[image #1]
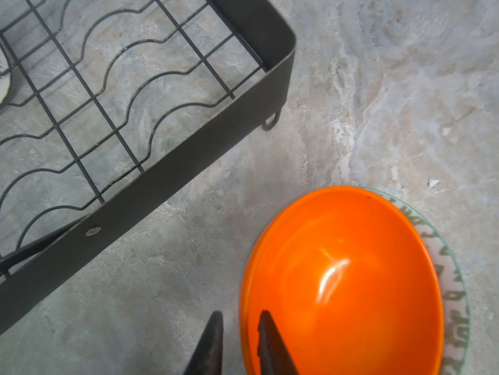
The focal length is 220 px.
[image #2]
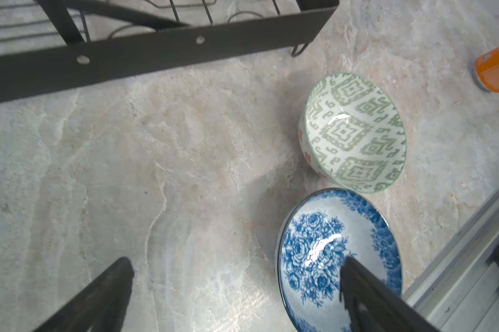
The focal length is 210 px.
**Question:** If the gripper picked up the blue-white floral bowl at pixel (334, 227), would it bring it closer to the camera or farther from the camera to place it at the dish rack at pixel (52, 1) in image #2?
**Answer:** closer

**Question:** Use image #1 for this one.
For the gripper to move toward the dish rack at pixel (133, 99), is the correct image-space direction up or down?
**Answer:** up

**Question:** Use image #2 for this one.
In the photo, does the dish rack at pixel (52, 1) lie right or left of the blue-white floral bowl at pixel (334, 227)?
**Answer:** left

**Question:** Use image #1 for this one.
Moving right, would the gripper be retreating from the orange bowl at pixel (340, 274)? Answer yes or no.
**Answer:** no

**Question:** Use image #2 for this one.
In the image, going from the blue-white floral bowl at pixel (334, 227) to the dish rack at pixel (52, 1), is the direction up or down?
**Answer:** up

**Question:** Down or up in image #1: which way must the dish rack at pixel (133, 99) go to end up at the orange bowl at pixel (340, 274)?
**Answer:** down

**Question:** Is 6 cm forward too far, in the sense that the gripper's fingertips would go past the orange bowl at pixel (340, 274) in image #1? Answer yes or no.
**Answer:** yes

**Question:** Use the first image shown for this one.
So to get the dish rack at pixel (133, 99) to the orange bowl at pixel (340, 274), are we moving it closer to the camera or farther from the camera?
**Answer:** closer

